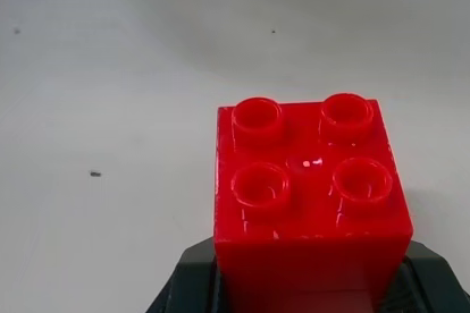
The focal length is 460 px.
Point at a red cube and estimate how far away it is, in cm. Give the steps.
Pixel: (312, 233)
Edge pixels: (215, 216), (405, 207)
Span in the image = sqrt((405 - 215)^2 + (216 - 207)^2) = 190 px
Real span ≈ 3.1 cm
Depth = focal length * real span / span in the image = 460 * 3.1 / 190 = 7.5 cm
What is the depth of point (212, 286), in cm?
7.5
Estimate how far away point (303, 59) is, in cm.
13.7
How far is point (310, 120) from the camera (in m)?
0.086
